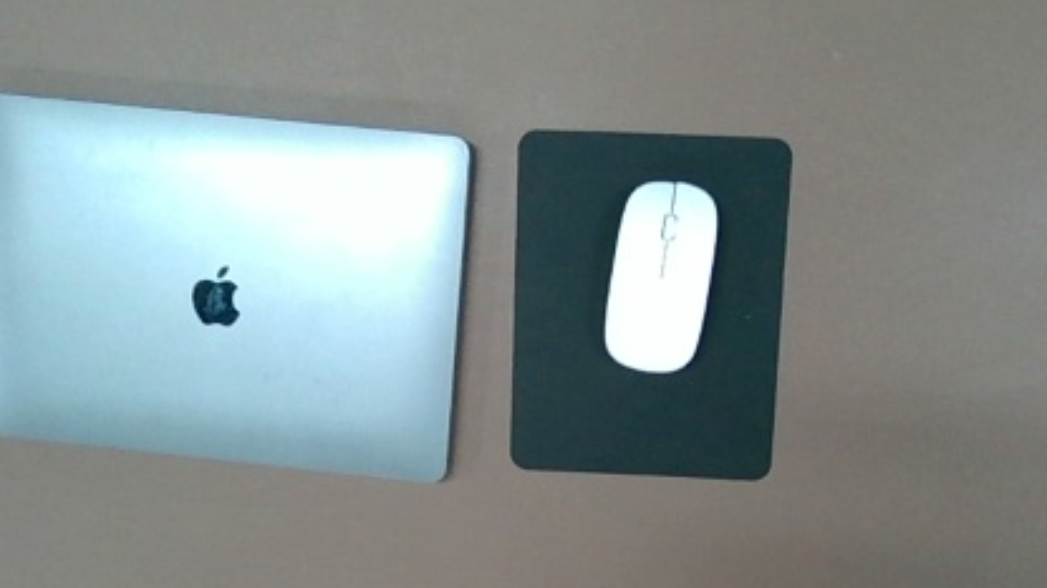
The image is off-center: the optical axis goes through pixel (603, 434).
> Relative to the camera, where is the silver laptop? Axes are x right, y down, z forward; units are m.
(-0.243, -0.092, 0.603)
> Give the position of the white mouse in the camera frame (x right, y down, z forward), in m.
(0.041, -0.126, 0.576)
